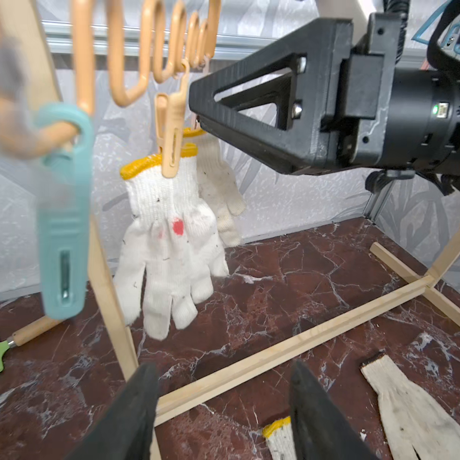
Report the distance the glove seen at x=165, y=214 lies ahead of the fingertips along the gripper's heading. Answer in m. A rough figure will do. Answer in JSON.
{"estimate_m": 0.11}
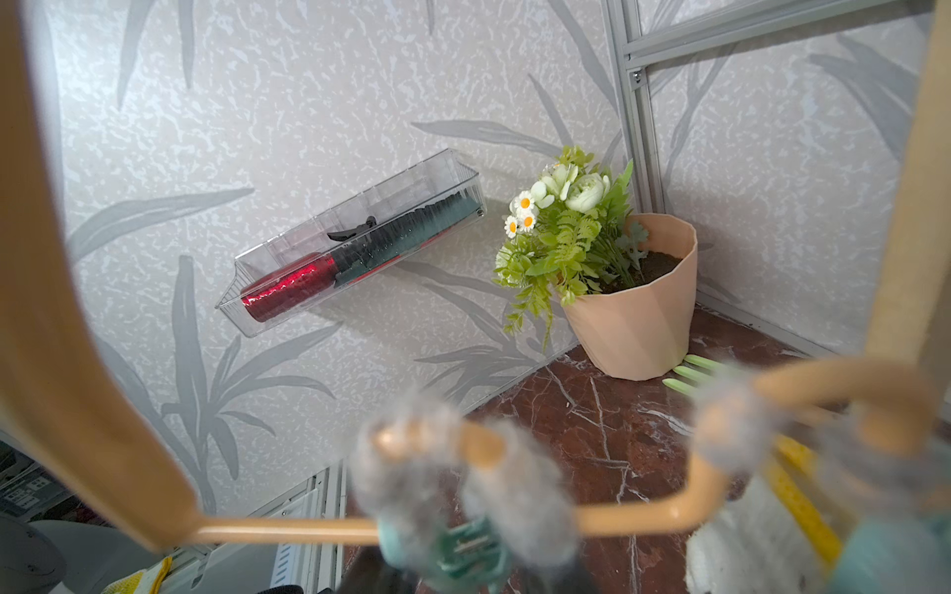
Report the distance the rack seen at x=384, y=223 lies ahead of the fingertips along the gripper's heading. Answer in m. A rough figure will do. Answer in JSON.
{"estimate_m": 0.34}
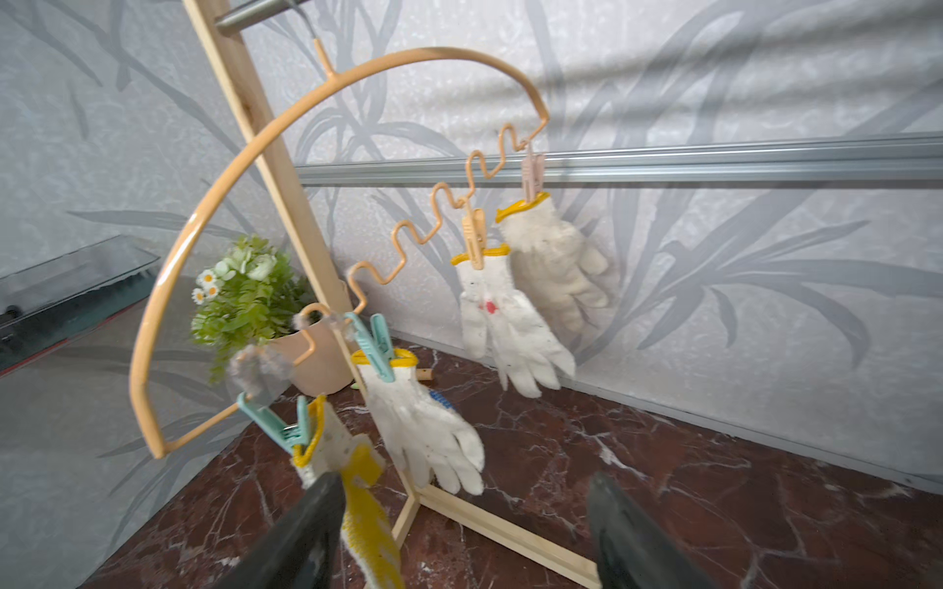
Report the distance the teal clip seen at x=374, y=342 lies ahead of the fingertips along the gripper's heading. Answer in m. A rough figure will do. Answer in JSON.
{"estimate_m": 0.15}
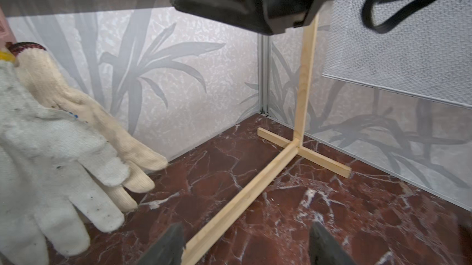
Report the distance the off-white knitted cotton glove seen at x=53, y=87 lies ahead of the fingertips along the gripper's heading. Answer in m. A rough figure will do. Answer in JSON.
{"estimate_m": 0.13}
